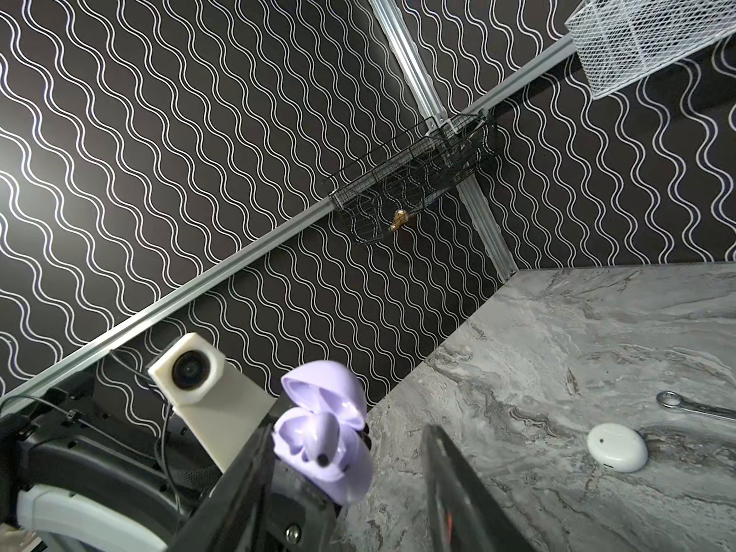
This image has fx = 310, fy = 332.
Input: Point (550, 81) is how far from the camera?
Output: 59 cm
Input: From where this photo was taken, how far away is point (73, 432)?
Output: 27 cm
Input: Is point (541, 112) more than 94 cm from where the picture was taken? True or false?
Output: false
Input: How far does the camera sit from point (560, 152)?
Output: 65 cm
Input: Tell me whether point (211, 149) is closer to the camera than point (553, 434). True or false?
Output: false
